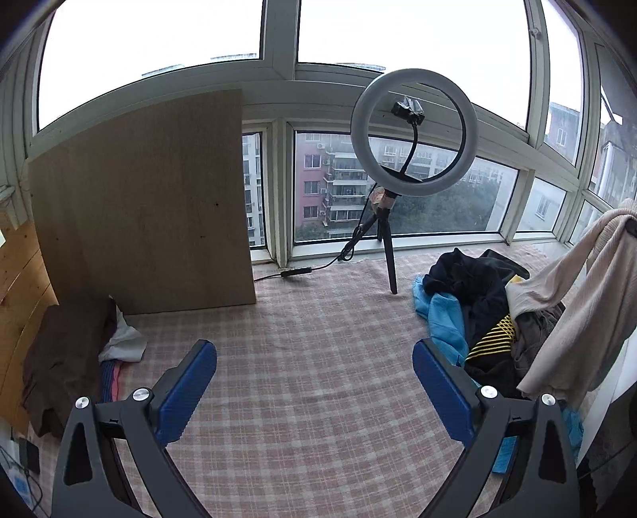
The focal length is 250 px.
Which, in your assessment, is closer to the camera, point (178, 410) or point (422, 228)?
point (178, 410)

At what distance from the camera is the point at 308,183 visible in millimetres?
541

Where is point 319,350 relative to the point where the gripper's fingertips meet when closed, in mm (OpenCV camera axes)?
(10, 104, 280)

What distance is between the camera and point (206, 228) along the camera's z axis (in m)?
0.40

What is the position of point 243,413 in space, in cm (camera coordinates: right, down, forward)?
(-10.5, 21.1, 31.1)

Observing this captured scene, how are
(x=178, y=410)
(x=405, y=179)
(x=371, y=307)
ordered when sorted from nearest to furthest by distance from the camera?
(x=178, y=410), (x=405, y=179), (x=371, y=307)

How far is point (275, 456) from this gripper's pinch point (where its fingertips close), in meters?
0.26

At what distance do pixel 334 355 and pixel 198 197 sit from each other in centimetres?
35.9

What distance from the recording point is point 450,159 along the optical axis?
0.56 m

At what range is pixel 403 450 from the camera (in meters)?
0.27

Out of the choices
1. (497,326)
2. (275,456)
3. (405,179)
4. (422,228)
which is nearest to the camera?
(275,456)

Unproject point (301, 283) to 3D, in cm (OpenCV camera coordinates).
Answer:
(-2.9, 2.8, 55.1)

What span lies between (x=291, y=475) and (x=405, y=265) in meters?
0.55

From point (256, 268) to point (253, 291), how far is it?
11.4cm

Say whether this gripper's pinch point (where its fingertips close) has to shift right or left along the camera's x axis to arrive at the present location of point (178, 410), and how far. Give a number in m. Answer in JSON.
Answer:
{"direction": "left", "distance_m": 0.049}

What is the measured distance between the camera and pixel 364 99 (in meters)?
0.32

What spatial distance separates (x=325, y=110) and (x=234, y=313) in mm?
430

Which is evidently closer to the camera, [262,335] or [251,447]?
[251,447]

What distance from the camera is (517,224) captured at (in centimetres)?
72.0

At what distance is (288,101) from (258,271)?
0.38m

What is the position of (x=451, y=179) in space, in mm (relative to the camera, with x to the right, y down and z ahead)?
(273, -183, 410)

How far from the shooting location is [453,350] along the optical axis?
1.220ft

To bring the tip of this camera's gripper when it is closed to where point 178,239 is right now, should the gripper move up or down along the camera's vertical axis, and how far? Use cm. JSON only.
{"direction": "up", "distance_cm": 9.2}

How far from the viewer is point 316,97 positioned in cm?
36.2

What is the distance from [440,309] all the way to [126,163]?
65.6cm

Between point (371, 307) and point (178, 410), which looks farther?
point (371, 307)

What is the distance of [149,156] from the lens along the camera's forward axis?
315mm
